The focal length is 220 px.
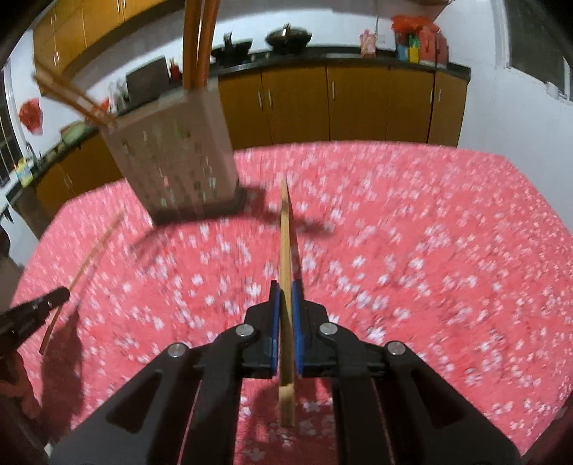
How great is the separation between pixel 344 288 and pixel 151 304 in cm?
17.6

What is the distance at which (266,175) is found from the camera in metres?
0.30

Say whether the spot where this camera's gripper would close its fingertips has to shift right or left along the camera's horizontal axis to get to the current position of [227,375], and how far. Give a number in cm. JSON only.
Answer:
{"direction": "left", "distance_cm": 1.8}

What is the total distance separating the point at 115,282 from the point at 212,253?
0.431 ft

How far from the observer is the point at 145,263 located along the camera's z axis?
210 millimetres

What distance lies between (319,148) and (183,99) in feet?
0.81

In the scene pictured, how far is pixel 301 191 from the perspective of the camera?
265mm

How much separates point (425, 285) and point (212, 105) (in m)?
0.25

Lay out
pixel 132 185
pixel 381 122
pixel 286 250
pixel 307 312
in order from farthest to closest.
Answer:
pixel 381 122
pixel 132 185
pixel 286 250
pixel 307 312

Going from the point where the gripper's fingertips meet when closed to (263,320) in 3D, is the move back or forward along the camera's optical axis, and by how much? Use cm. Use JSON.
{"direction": "back", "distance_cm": 4.7}

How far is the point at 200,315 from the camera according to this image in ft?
0.54

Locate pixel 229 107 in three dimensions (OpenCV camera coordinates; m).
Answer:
(-0.338, -0.756, 1.137)

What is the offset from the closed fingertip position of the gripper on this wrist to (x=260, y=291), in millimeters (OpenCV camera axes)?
(-21, 11, 47)

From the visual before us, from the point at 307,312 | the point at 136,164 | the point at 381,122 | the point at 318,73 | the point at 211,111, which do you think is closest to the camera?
the point at 307,312

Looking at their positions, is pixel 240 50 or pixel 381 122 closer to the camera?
pixel 240 50

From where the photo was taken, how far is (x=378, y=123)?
126.7cm

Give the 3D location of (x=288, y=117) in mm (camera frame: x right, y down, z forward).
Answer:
(17, -715, 1222)

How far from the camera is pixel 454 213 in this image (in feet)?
0.69

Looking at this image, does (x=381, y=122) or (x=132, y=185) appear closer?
(x=132, y=185)

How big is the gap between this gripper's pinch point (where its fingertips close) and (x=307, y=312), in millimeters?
44

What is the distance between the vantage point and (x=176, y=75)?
4.183 feet

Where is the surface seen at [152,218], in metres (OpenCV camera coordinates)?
(-0.176, -0.020, 0.252)

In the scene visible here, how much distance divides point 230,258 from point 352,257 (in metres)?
0.11

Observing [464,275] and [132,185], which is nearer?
[464,275]

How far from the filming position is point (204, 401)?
0.138ft

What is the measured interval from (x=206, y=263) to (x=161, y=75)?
195.7 cm

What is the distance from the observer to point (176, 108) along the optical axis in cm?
15.2
